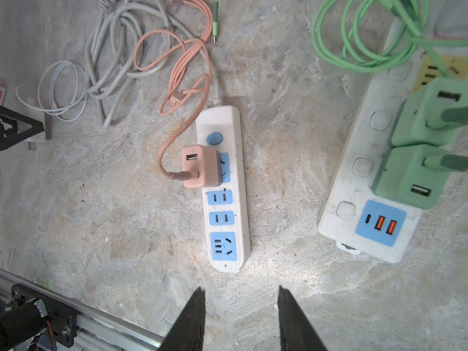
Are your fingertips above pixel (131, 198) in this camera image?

No.

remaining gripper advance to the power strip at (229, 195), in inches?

Around 5.9 in.

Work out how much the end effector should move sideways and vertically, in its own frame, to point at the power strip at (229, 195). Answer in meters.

Left by 0.018 m / down by 0.030 m.

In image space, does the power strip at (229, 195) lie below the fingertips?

No.

